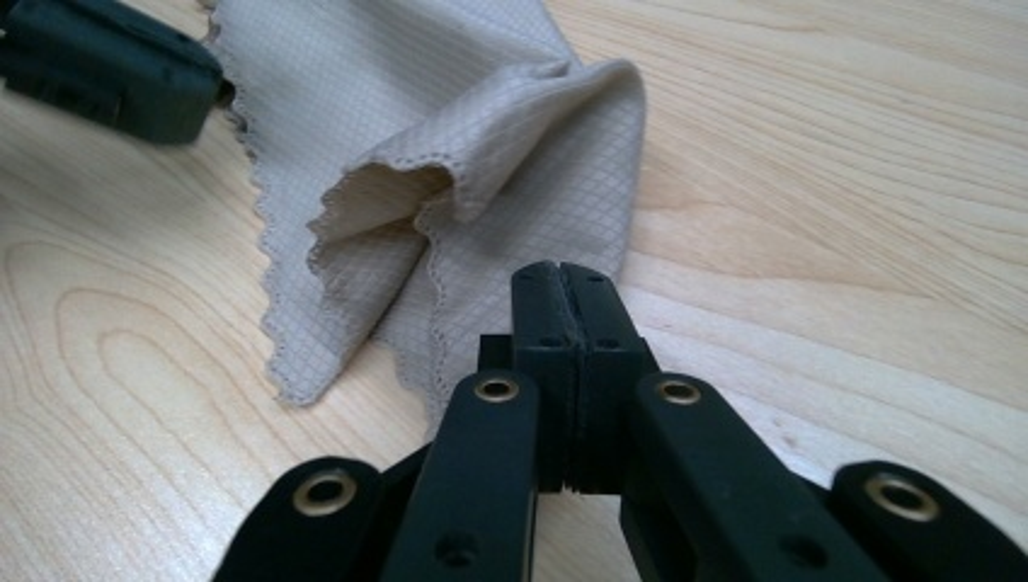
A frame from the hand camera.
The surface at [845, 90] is 0 millimeters above the work surface.
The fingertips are 17 millimeters off the work surface.
